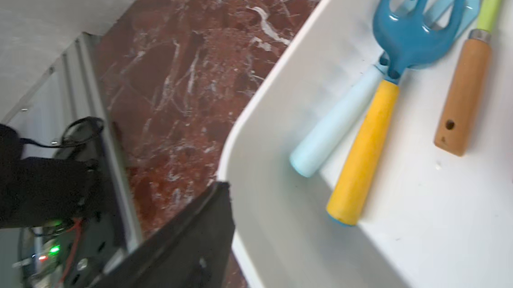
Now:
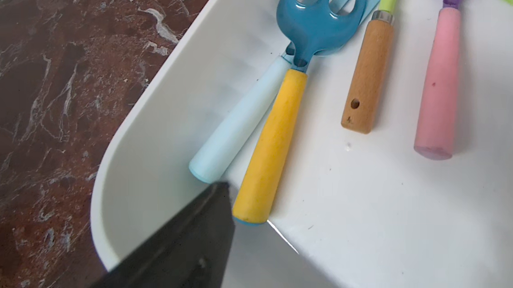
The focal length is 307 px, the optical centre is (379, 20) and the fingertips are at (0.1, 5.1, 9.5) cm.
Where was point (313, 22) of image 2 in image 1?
[406, 34]
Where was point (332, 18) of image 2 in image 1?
[425, 31]
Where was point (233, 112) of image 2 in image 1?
[329, 114]
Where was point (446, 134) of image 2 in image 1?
out of view
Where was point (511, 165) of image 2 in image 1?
out of view
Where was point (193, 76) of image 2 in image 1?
[298, 77]
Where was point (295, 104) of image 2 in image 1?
[387, 115]
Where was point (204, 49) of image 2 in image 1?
[308, 53]
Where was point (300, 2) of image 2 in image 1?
[393, 13]
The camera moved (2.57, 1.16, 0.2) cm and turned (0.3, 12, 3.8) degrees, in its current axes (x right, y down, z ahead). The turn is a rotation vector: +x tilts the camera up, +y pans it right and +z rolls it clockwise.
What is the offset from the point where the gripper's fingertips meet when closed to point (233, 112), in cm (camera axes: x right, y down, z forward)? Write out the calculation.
Match in image 1: (329, 114)
Lens distortion: small
With the camera's turn undone = (329, 114) rotated by (-0.3, -12, -3.8) degrees = (266, 127)
Shift in x = 266 - 233 = 33 px
Pixels from centre = 266 - 379 = -113 px
Depth = (focal length * move right - pixels from centre * move ahead) / shift = (307 * 2.57 - (-113) * 0.2) / 33 = (788.99 - (-22.6)) / 33 = 811.59 / 33 = 24.6 cm
Right of the camera ≈ -11.7 cm
Down from the camera ≈ 6.9 cm
Offset = (right, down, depth) - fingertips = (-11.7, 6.9, 24.6) - (0.1, 5.1, 9.5) = (-11.8, 1.8, 15.1) cm
Would closing now pinch that exact spot? no
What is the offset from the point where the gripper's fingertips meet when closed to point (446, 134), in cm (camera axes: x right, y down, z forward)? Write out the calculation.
Match in image 1: out of view, so can't triangulate
Estimated depth ≈ 19.6 cm
Right of the camera ≈ 4.3 cm
Down from the camera ≈ 6.8 cm
Offset = (right, down, depth) - fingertips = (4.3, 6.8, 19.6) - (0.1, 5.1, 9.5) = (4.2, 1.7, 10.1) cm
Would closing now pinch that exact spot? no
